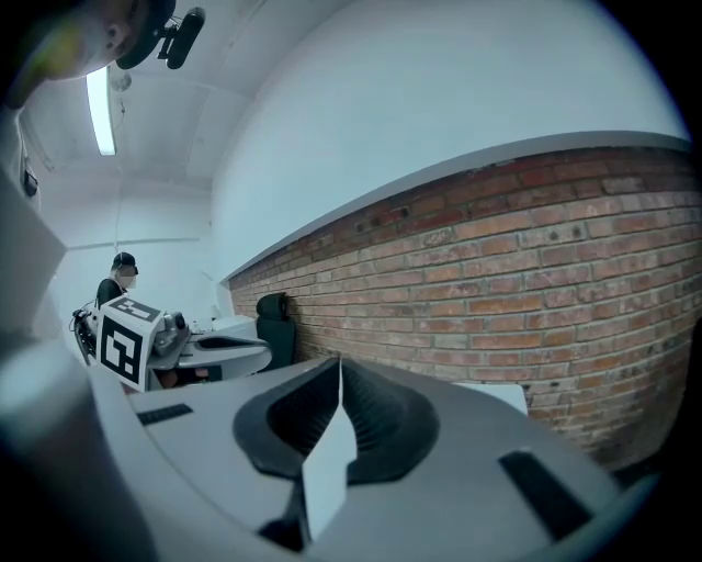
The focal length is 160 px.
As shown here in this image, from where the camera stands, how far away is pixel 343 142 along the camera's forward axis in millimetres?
487

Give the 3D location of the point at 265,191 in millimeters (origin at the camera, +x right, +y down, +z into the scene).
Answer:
(-458, -521, 846)

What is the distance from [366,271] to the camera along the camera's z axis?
67.5 cm

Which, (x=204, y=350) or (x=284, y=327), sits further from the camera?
(x=284, y=327)

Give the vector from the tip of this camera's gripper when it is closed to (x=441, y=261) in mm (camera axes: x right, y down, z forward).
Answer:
(322, -114, 383)

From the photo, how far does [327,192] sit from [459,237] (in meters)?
0.476

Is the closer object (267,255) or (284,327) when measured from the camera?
(284,327)

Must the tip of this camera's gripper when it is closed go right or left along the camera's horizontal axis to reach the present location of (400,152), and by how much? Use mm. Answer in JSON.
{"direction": "right", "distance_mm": 166}

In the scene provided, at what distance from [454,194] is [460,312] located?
0.376 metres

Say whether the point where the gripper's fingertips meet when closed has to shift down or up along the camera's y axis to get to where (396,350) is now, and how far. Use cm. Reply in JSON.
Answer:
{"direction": "down", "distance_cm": 23.1}

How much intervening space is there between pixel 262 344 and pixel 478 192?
64.5 centimetres

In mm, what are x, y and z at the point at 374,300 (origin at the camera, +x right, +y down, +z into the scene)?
(123, 80, 667)

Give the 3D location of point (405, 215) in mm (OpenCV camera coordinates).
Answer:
(215, -230, 544)

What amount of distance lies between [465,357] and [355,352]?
1.558 ft

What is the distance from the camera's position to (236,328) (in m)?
1.074

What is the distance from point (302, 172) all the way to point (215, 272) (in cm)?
214.3

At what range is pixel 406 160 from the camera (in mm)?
380

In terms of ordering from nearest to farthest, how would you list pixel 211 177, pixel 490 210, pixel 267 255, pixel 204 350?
pixel 204 350
pixel 490 210
pixel 267 255
pixel 211 177

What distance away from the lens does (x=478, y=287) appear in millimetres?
424

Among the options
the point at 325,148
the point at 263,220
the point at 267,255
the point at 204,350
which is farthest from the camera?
the point at 267,255

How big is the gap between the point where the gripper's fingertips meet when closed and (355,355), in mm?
726

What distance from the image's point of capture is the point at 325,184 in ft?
1.855

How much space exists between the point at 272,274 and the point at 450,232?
114.0cm

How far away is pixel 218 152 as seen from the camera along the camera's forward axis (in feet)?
4.865

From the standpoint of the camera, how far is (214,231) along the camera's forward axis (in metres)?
1.841

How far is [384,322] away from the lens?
649 millimetres
